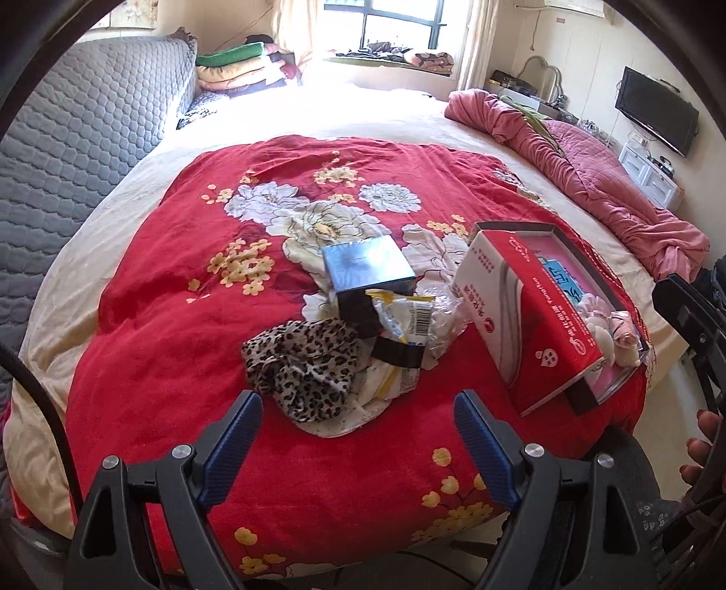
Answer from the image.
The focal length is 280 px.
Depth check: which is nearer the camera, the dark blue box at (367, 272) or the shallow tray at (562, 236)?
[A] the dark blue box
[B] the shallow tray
A
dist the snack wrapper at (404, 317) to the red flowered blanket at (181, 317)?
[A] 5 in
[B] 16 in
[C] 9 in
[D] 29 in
C
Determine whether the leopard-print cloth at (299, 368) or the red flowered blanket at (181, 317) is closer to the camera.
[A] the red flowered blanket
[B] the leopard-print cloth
B
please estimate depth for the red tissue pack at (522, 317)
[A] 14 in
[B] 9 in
B
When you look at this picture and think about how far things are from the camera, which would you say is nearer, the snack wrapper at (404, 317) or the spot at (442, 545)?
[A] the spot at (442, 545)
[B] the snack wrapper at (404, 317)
B
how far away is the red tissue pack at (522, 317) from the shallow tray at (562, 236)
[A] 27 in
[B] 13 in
B
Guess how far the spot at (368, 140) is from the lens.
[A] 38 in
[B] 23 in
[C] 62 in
B
